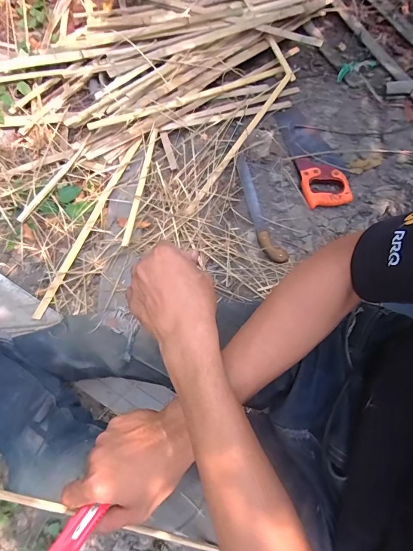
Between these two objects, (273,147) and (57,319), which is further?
(273,147)

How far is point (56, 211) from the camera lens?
90.1cm

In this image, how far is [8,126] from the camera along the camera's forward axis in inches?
37.02

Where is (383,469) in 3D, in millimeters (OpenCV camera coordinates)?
(190, 208, 359)

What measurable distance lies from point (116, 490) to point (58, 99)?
1.009 meters

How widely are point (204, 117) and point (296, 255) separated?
46.2cm

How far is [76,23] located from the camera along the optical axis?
1041 millimetres

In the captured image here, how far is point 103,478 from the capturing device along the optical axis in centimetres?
31.0

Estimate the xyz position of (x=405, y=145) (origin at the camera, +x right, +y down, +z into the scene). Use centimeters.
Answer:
(53.4, -34.7, 89.5)

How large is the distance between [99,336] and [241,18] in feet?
3.188

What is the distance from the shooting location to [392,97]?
3.037 feet

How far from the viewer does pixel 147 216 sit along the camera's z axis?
34.17 inches

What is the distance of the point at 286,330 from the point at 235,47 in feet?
3.077

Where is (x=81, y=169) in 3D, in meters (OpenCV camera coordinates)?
(-0.342, -0.289, 0.912)

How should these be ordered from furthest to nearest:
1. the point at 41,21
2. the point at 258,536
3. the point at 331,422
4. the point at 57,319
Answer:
the point at 41,21
the point at 57,319
the point at 331,422
the point at 258,536

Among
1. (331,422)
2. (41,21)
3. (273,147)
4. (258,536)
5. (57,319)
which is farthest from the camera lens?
(41,21)

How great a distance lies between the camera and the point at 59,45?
100.6 cm

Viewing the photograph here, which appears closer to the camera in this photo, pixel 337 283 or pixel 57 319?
pixel 337 283

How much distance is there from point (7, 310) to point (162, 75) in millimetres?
746

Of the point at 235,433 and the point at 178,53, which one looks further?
the point at 178,53

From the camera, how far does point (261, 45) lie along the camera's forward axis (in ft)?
3.148

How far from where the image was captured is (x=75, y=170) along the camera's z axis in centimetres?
91.1

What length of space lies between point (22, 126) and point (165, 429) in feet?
3.143
